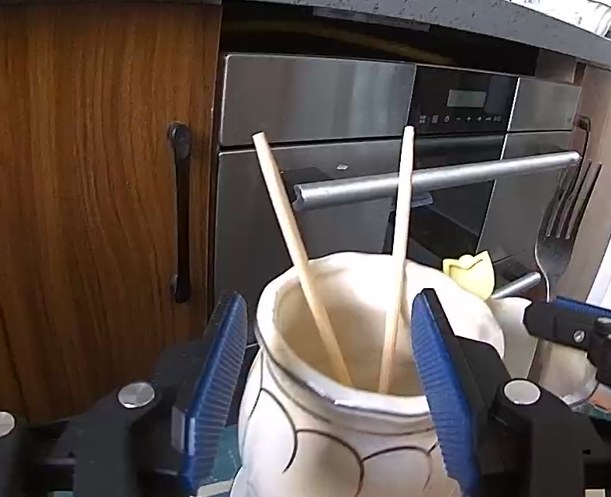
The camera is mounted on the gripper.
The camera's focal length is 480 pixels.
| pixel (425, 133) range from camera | 482 millimetres |
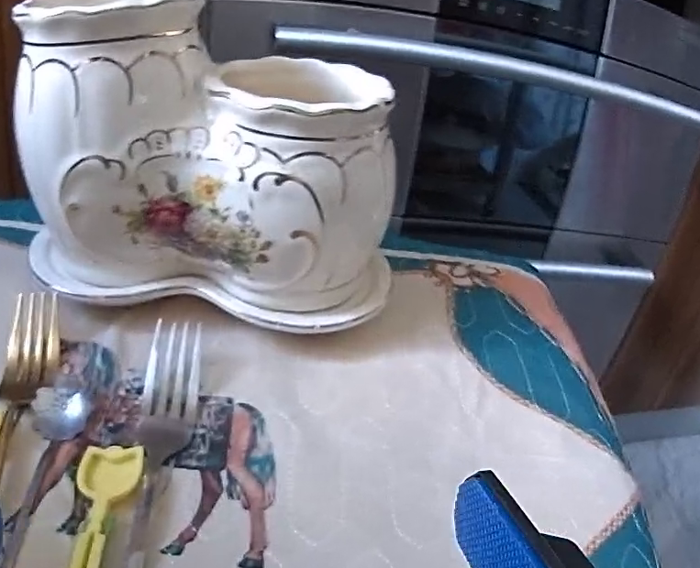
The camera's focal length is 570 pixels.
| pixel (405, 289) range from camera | 315 millimetres |
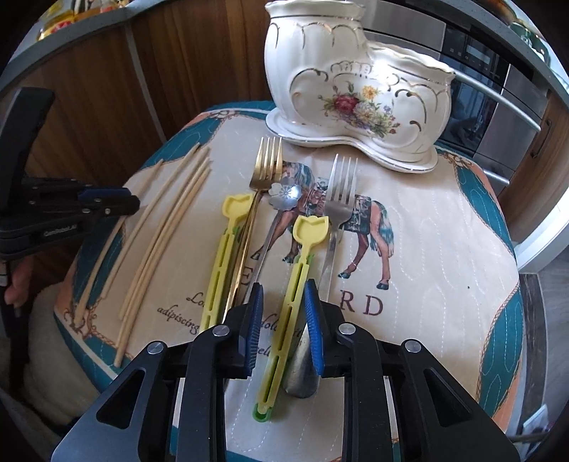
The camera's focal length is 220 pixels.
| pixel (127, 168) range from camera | 417 millimetres |
